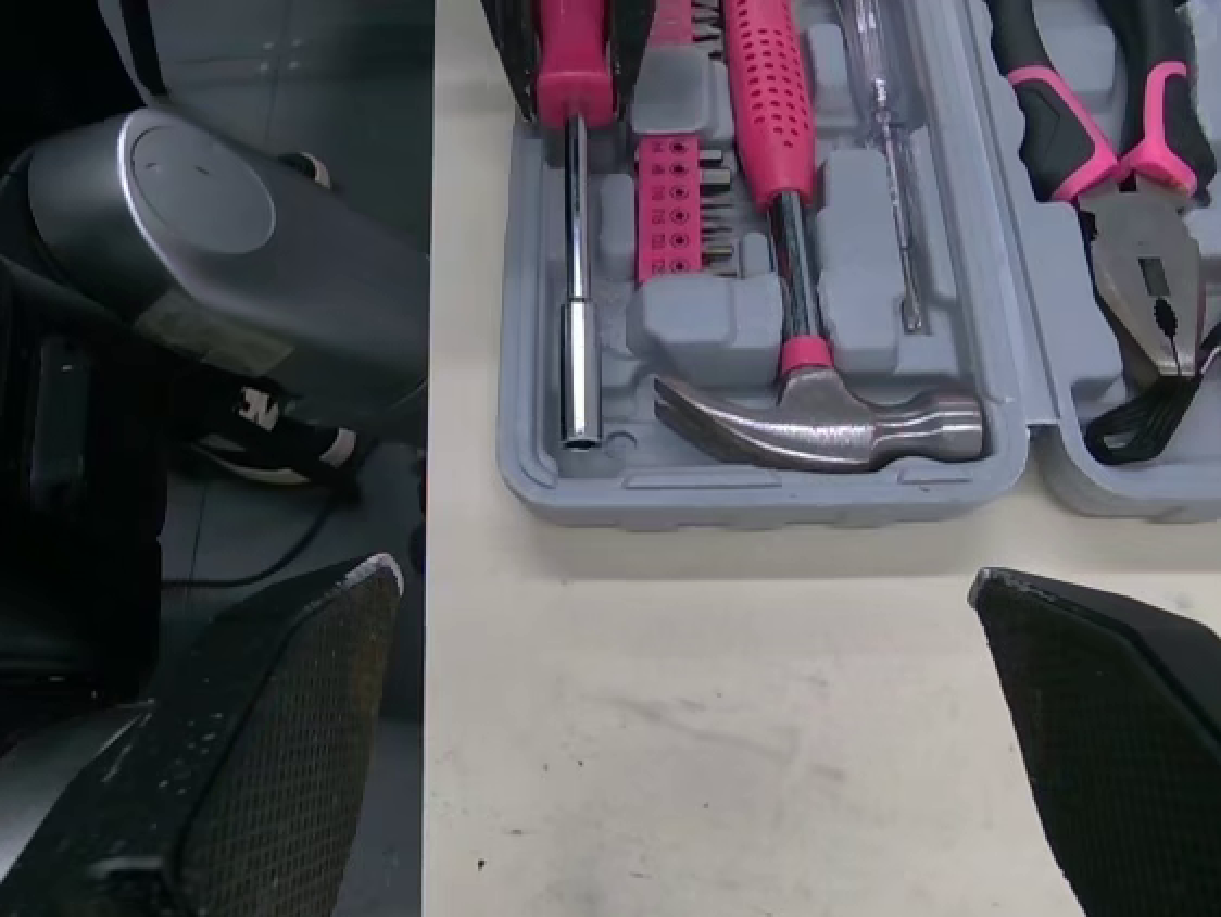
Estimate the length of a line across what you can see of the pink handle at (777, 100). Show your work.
True span: about 2.0 cm
Endpoints: (735, 106), (808, 96)
Span in pixels = sqrt((808 - 735)^2 + (106 - 96)^2) = 74 px
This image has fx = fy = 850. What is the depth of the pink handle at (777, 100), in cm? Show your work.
Distance = focal length * true span / span in pixels = 850 * 2.0 / 74 = 23.0 cm
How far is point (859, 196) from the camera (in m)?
0.216
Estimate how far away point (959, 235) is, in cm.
20.7
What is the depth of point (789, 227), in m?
0.215
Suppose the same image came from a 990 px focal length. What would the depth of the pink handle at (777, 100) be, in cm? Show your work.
Distance = focal length * true span / span in pixels = 990 * 2.0 / 74 = 26.8 cm
